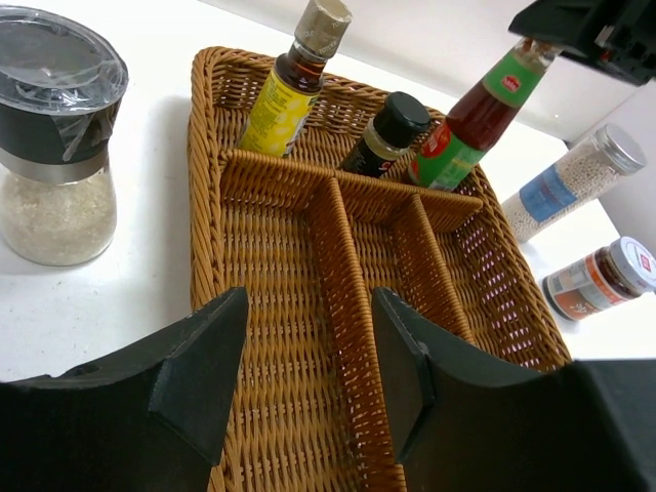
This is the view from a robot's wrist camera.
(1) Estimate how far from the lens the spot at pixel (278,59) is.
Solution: Depth: 10.5 in.
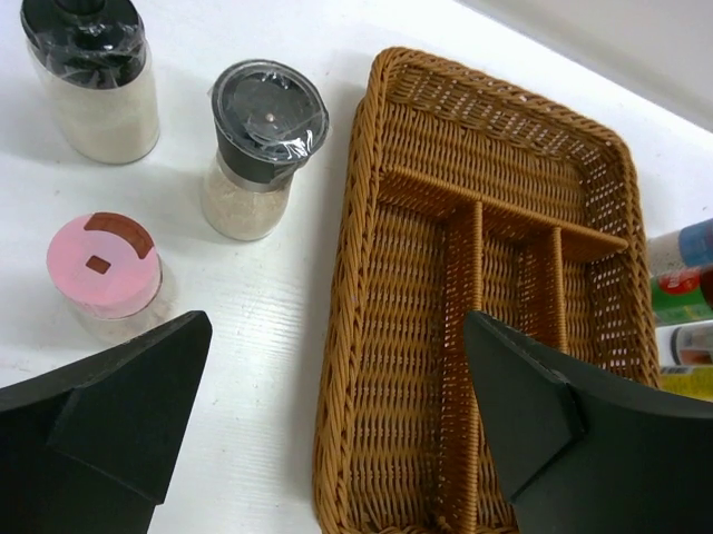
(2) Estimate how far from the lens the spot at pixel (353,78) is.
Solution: Depth: 16.6 in.
